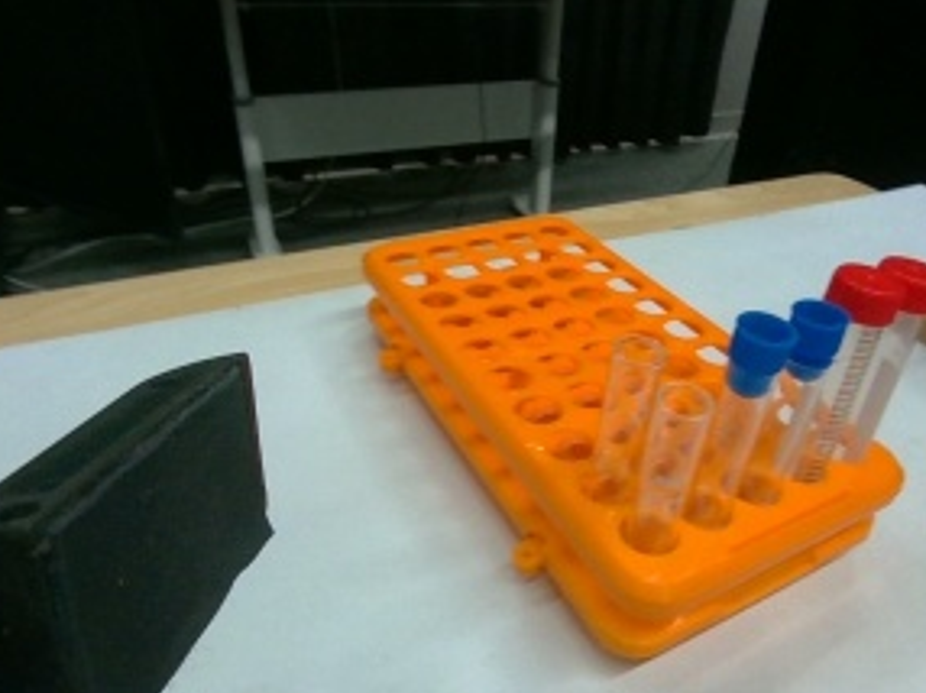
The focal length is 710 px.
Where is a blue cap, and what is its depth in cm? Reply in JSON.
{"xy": [765, 335], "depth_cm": 18.9}
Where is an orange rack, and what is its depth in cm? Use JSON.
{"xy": [503, 309], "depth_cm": 32.6}
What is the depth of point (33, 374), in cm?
33.6
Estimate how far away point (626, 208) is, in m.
0.608
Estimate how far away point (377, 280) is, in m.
0.342
